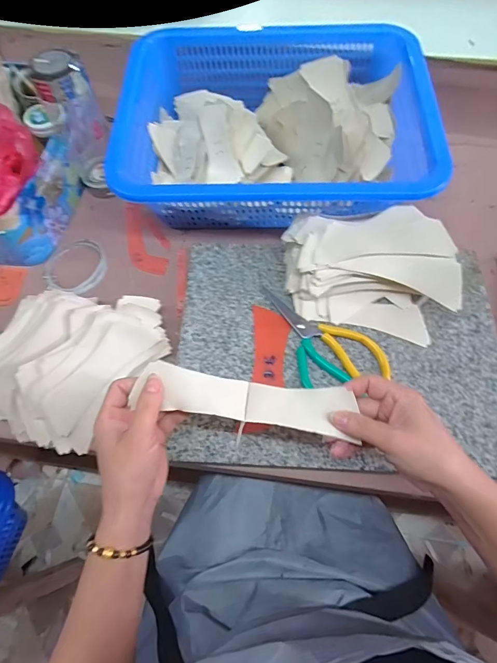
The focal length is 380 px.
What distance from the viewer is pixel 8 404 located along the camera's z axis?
443 millimetres

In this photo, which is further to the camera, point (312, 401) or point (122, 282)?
point (122, 282)

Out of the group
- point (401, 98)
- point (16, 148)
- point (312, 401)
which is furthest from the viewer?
point (401, 98)

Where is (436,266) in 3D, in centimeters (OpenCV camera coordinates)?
(21.8, -7.6, 44.6)

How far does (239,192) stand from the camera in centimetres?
50.1

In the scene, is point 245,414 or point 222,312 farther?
point 222,312

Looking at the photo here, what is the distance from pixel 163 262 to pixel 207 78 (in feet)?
1.12

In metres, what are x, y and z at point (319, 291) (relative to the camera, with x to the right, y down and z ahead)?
(0.086, -0.049, 0.467)

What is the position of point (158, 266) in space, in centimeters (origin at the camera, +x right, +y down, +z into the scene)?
(-13.3, -9.6, 56.6)

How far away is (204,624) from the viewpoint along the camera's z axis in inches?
16.22

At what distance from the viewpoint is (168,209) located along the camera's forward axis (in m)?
0.53

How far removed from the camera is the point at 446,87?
638mm

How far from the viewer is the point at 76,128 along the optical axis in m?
0.59

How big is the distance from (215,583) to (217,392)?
0.819 ft

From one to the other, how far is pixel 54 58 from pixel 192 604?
655mm

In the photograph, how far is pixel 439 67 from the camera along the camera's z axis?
633mm

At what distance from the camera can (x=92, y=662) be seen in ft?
0.97

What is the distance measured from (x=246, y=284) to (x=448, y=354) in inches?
10.60

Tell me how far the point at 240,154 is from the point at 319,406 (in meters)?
0.39

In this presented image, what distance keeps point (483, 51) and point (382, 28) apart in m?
0.34

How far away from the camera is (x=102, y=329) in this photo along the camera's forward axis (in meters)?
0.48

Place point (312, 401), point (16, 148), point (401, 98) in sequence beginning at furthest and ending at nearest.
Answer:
1. point (401, 98)
2. point (16, 148)
3. point (312, 401)

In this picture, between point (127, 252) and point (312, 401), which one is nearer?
point (312, 401)
